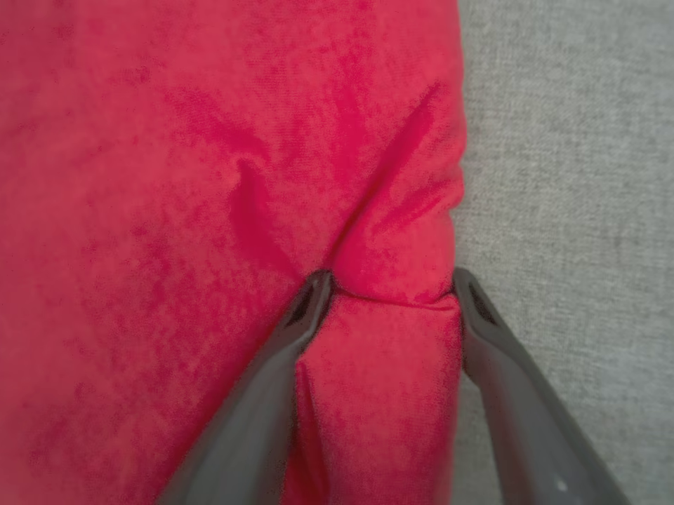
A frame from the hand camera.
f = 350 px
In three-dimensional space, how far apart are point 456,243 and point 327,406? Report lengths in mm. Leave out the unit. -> 53
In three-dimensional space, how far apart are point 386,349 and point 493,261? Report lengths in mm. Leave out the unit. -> 38
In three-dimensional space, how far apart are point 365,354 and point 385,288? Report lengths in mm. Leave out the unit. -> 17
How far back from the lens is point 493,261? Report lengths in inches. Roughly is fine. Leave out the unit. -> 4
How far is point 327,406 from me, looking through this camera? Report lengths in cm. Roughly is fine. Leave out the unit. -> 8
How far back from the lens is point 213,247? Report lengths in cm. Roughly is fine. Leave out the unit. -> 10
